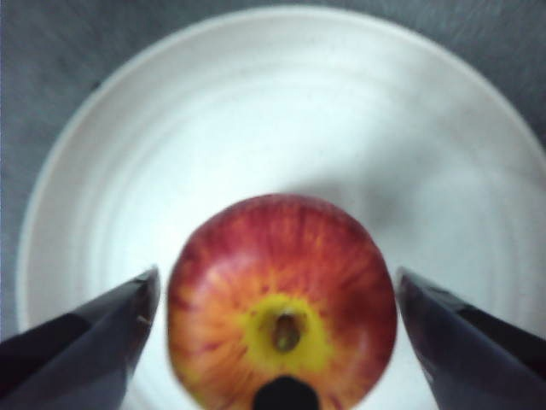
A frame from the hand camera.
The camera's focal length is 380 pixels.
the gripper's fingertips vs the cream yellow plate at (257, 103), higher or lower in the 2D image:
lower
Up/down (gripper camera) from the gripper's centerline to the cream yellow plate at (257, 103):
up
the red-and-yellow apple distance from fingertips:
4 cm
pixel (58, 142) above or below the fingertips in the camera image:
above
